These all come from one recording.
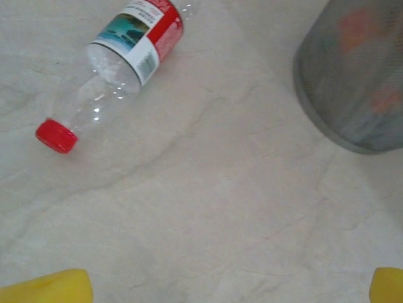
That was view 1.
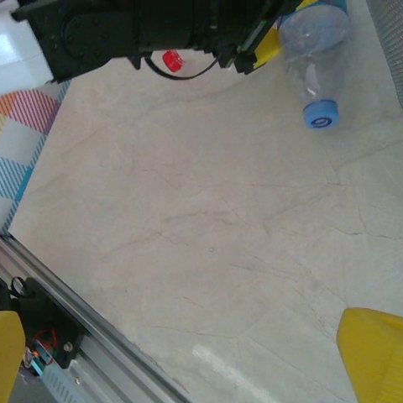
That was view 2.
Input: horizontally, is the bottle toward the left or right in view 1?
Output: left
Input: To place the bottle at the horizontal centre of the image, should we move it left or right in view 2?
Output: left
